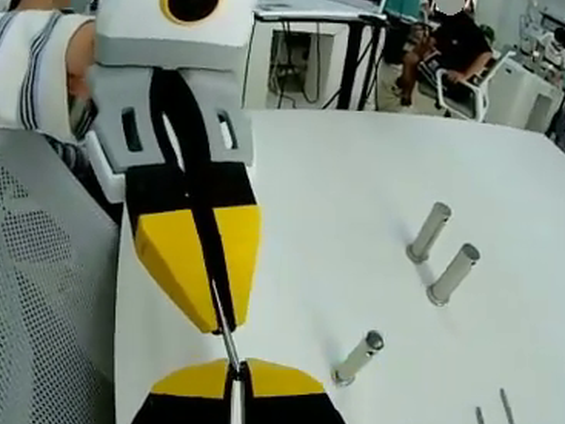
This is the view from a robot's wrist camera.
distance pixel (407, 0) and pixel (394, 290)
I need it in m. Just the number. 1.79
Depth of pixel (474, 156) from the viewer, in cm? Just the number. 54
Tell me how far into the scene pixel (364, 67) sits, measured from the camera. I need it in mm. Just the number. 1917
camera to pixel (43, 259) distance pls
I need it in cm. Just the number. 20
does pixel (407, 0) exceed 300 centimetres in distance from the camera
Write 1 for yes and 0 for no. 0
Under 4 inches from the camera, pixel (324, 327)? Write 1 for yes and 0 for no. 0
